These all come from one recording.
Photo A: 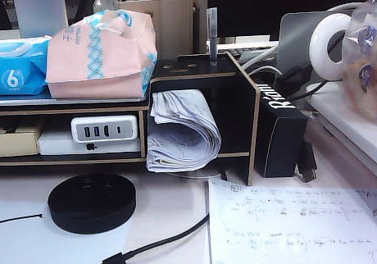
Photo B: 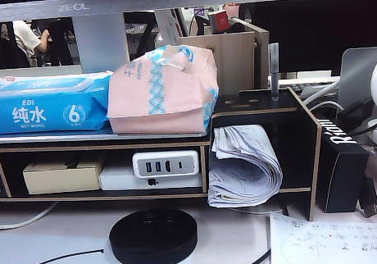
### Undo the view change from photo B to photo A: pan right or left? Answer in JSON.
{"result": "left"}

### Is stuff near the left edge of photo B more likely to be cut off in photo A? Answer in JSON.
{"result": "yes"}

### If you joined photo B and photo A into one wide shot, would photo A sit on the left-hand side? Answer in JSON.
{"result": "no"}

